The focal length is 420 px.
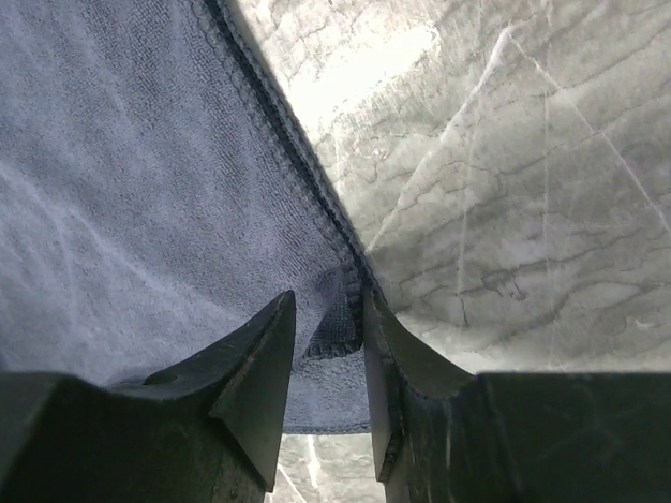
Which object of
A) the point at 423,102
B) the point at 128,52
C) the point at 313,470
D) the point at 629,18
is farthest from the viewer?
the point at 313,470

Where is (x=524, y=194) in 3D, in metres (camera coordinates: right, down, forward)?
(0.052, -0.016, 0.115)

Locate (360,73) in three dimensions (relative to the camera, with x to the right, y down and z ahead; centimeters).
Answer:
(0.7, -5.1, 12.0)

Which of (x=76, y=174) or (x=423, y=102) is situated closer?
(x=423, y=102)

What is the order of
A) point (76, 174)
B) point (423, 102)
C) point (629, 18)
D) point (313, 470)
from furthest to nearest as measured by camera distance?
1. point (313, 470)
2. point (76, 174)
3. point (423, 102)
4. point (629, 18)

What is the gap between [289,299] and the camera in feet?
0.468

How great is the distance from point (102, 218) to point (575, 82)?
0.624 ft

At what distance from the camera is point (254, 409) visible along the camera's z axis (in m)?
0.089

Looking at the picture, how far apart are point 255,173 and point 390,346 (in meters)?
0.083

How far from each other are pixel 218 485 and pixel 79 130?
16.4 centimetres

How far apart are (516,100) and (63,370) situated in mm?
302

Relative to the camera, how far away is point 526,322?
13.1 centimetres

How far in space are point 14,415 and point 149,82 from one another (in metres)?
0.146

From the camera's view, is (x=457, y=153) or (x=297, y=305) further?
(x=297, y=305)

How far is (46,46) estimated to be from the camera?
16.2 centimetres

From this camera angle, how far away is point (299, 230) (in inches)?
5.91

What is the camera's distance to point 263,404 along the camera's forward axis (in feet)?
0.320

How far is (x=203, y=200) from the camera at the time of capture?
0.164m

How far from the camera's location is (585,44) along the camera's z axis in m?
0.095

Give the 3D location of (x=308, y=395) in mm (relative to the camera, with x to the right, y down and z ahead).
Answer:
(-12, 66, 192)

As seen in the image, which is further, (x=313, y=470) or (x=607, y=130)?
(x=313, y=470)

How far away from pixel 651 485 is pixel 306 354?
0.526 feet

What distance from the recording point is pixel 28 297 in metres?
0.256
